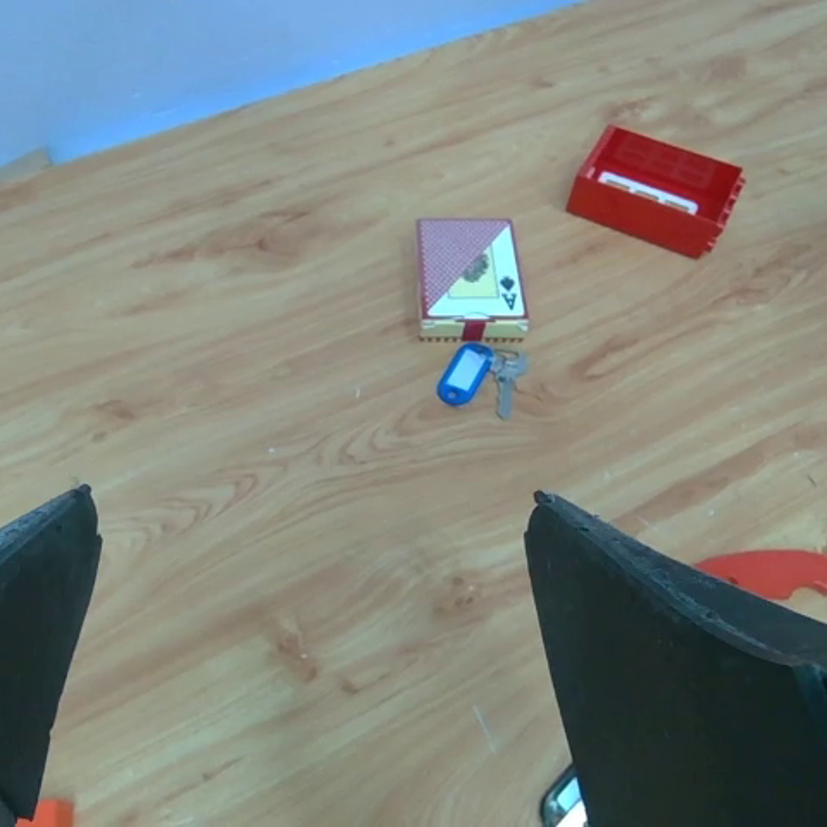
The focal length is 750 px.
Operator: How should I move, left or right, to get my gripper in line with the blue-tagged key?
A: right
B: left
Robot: A
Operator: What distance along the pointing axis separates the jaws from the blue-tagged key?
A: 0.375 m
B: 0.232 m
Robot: B
